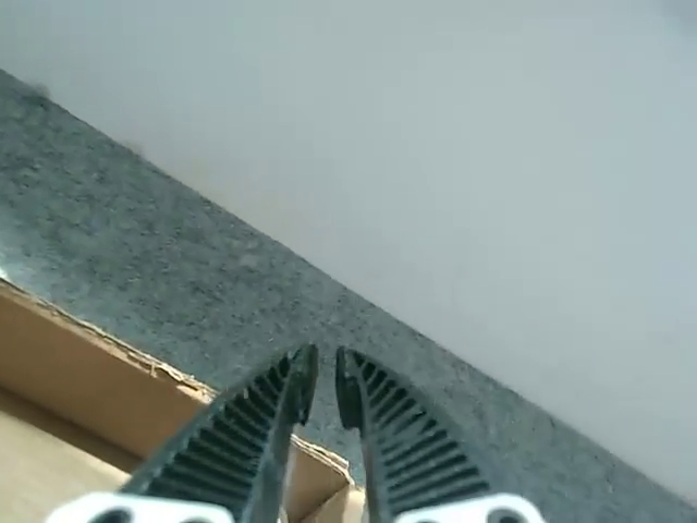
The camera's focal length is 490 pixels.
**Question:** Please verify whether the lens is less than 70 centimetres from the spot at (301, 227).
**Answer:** yes

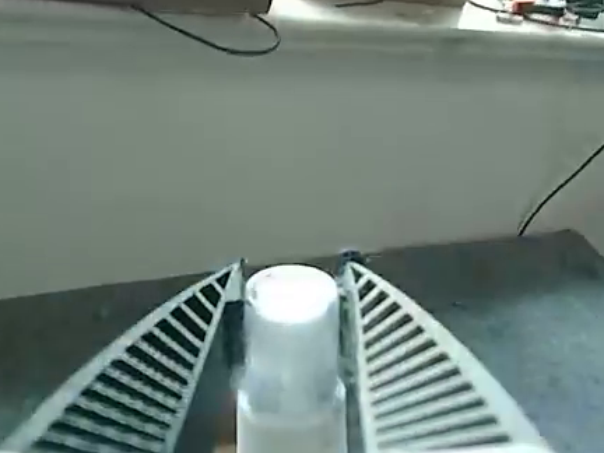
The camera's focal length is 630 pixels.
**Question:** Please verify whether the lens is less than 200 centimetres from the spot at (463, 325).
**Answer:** yes

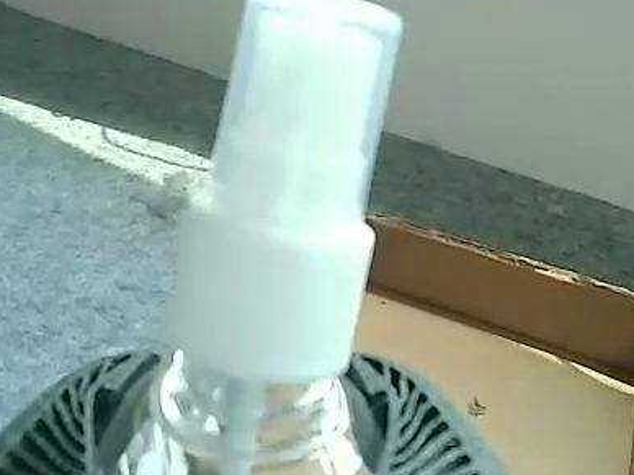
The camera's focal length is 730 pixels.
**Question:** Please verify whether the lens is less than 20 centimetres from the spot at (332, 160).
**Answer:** yes

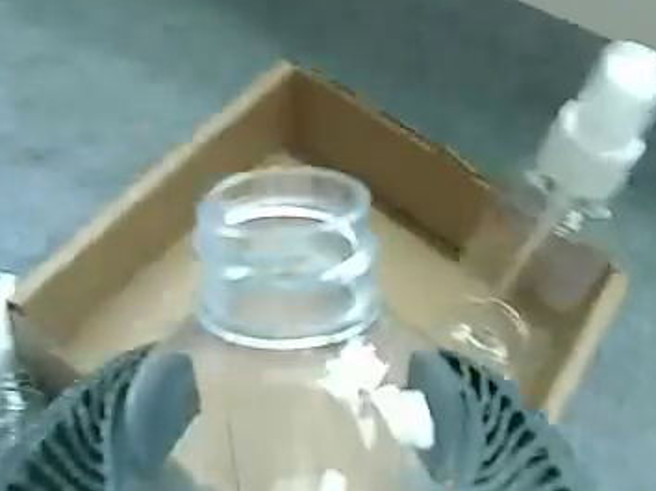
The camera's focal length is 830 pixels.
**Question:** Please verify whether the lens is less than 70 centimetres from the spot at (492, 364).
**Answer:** yes

